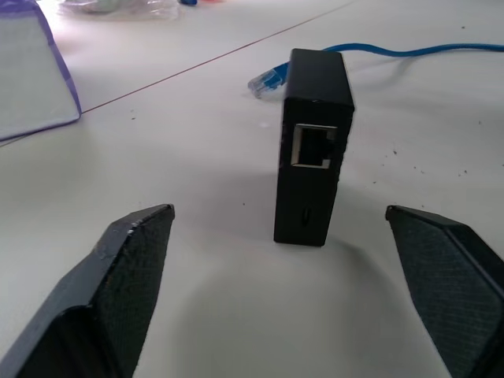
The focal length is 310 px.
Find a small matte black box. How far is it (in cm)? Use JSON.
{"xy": [319, 108], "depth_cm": 8.2}
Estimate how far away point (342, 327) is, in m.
0.088
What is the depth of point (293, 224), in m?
0.108
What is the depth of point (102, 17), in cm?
35.5
